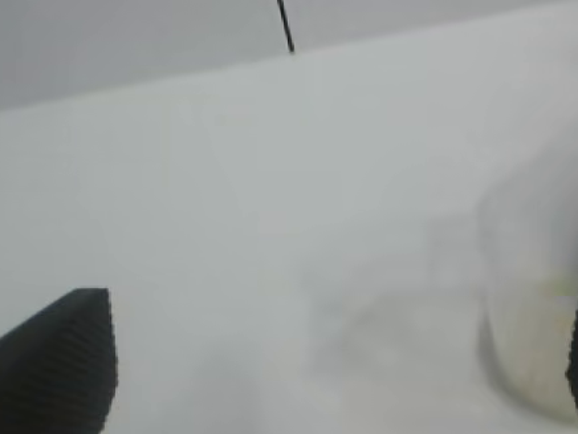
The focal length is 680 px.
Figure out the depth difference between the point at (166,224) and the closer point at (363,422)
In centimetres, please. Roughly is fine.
11 cm
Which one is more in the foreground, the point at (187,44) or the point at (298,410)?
the point at (298,410)
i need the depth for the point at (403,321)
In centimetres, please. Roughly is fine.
29 cm
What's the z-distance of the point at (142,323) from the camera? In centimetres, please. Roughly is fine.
33 cm
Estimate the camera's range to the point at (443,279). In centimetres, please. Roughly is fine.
30 cm
